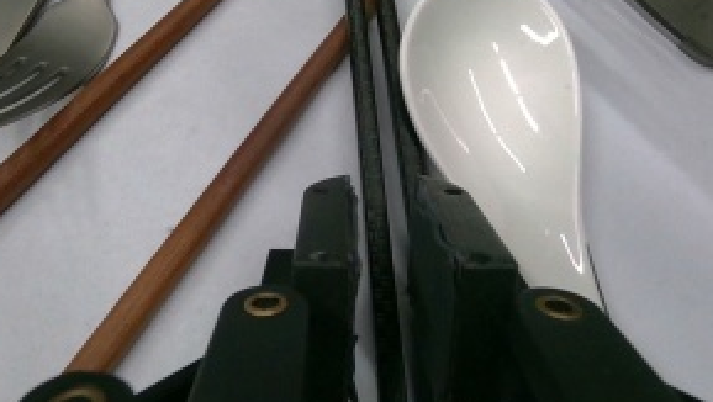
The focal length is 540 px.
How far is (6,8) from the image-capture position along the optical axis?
0.135 m

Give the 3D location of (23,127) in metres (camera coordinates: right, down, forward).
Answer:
(-0.080, -0.018, 0.124)

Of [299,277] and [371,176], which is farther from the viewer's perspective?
[371,176]

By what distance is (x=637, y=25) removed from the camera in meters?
0.153

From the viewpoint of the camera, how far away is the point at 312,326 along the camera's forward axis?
6.9 centimetres

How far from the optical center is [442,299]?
0.076 meters

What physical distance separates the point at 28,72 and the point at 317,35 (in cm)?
7.3

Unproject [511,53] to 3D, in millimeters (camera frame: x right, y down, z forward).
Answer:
(37, -36, 130)

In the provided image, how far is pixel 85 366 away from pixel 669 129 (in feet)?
0.491

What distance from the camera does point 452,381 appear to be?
75 mm

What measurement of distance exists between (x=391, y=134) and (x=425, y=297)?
0.057m

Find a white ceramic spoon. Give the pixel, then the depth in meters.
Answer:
(497, 94), 0.129 meters

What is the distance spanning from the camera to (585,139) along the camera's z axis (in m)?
0.139

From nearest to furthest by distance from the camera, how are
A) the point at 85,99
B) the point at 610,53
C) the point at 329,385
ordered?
the point at 329,385
the point at 85,99
the point at 610,53

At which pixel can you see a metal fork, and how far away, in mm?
[50, 45], 132 mm

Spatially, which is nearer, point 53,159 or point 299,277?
point 299,277

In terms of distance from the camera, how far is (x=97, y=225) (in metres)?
0.118

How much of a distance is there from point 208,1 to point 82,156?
0.053 metres

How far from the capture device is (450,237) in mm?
78
